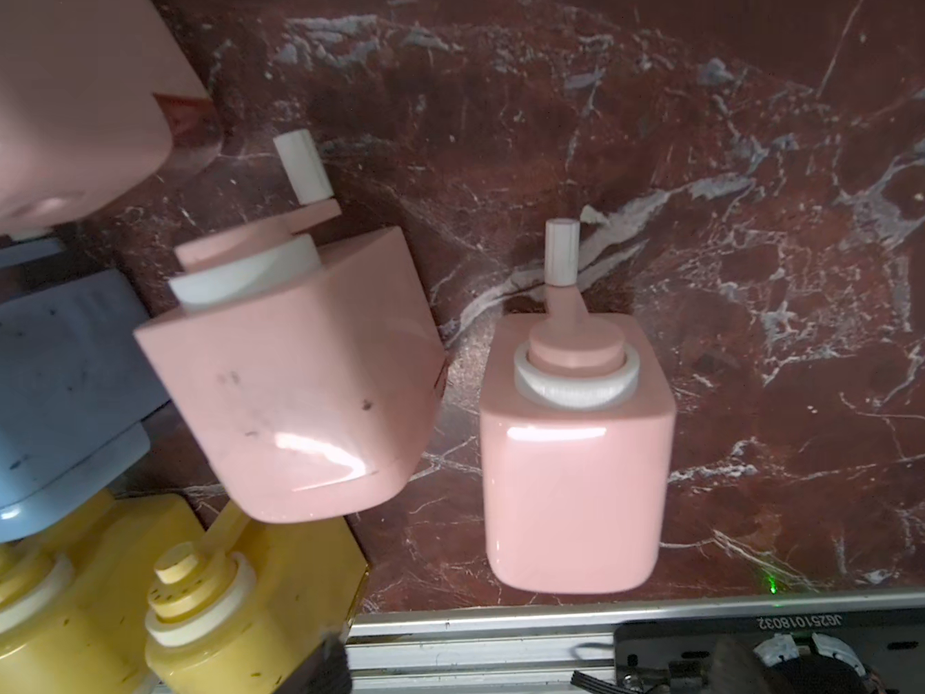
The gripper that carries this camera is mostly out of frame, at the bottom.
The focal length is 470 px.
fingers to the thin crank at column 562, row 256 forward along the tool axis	10.0 cm
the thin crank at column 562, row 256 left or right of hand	Right
